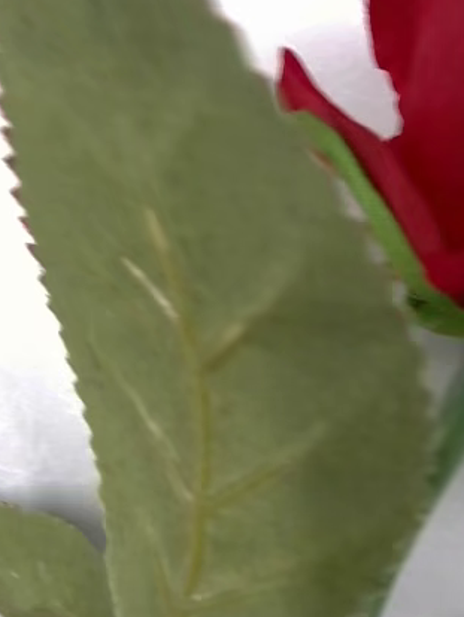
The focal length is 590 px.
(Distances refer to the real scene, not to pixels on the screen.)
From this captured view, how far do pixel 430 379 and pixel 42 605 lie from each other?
76 mm

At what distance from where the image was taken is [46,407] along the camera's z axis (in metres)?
0.102

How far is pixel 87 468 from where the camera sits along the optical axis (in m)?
0.101

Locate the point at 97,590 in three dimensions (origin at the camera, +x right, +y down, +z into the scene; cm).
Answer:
(-2.3, 4.7, 9.5)

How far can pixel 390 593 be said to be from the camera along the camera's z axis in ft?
0.321

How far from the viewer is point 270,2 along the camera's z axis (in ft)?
0.353

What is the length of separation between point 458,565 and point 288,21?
10.2 cm

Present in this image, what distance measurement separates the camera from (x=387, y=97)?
0.346 ft

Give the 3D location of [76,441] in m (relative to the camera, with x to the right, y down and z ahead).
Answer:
(-0.027, 0.023, 0.101)

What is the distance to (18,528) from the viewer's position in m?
0.096

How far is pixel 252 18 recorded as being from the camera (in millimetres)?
107

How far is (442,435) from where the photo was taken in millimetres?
100

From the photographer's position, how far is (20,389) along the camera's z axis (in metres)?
0.102

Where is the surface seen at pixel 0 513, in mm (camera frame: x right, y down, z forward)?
(-39, 34, 97)
